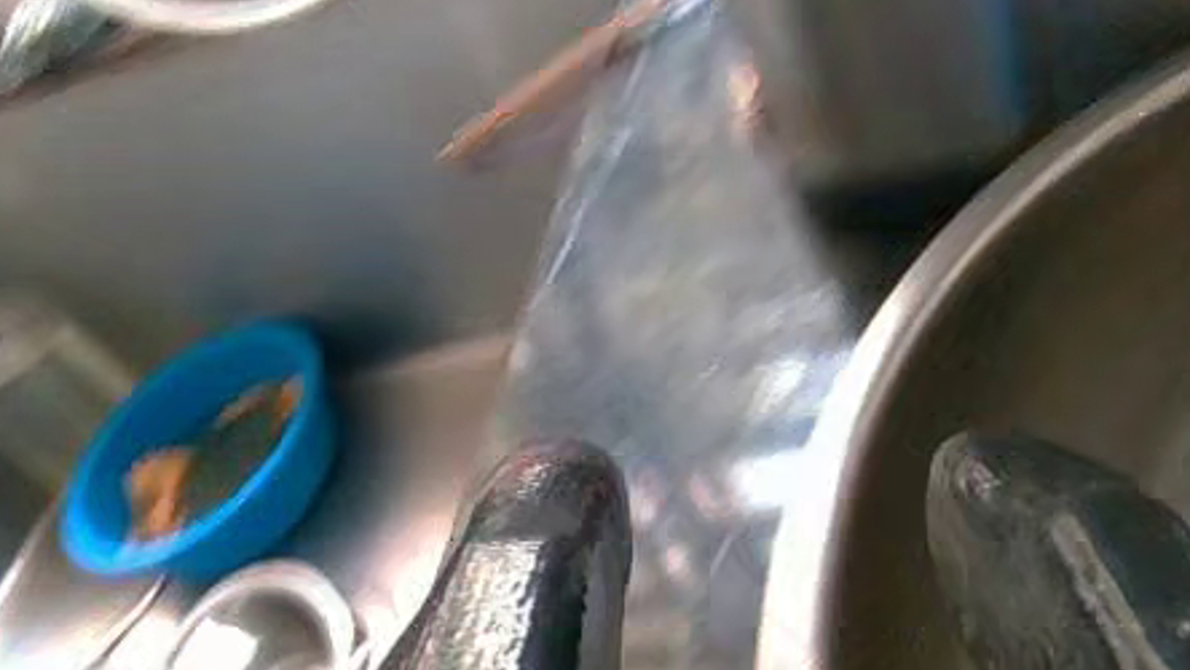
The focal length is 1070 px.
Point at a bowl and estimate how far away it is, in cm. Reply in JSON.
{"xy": [180, 397], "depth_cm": 62.4}
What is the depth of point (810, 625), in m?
0.118
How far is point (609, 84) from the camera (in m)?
0.276
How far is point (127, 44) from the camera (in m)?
0.501
